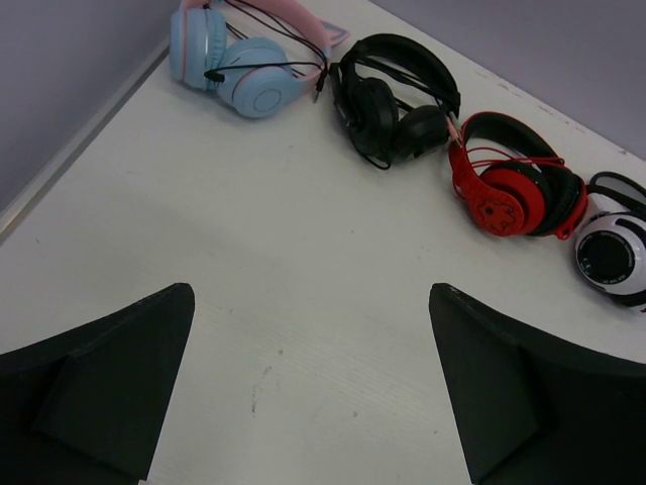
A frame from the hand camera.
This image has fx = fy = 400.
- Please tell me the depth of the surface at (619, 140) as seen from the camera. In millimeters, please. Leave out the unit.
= 631
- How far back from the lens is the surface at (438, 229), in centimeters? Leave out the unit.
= 47.6
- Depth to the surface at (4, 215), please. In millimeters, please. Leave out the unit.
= 355
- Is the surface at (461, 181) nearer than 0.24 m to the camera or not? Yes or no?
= No
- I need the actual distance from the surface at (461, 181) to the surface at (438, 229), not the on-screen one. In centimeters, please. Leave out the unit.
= 6.3
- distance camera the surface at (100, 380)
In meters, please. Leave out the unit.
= 0.090
